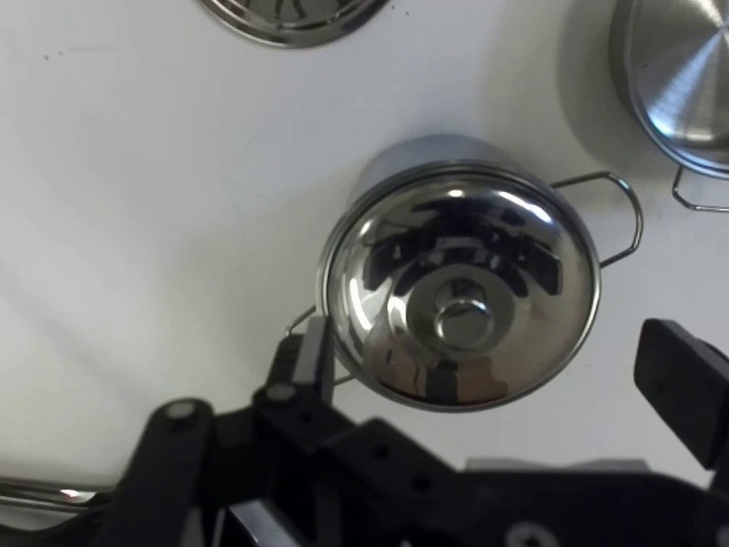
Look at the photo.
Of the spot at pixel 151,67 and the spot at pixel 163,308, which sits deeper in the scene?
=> the spot at pixel 163,308
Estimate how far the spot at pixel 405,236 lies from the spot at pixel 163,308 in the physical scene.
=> roughly 15.0 centimetres
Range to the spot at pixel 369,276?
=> roughly 19.5 centimetres
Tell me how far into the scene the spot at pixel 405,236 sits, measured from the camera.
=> roughly 18.9 centimetres
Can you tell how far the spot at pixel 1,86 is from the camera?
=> roughly 24.5 centimetres
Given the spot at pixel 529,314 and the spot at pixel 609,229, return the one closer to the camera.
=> the spot at pixel 529,314
